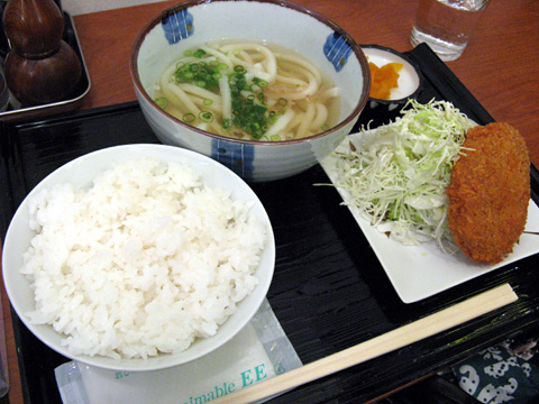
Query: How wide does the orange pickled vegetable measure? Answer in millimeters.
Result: 28
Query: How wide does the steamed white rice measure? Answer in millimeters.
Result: 124
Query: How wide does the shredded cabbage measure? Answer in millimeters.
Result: 92
